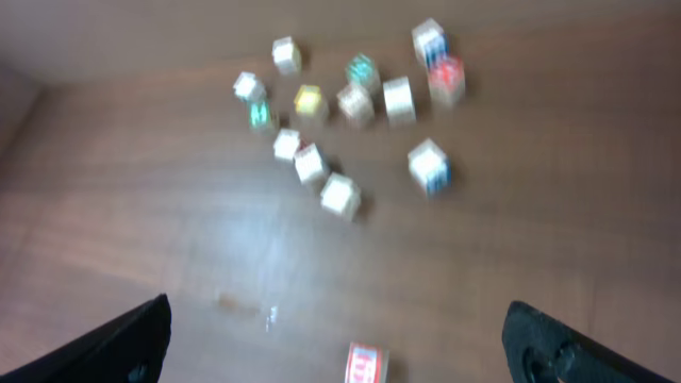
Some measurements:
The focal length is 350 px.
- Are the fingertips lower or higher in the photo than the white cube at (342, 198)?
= lower
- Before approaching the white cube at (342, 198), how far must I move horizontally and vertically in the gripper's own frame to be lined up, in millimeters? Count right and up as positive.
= [4, -94]
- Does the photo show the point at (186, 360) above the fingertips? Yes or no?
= no
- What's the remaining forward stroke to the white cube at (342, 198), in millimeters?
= 270
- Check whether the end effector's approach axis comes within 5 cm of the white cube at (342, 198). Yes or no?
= no
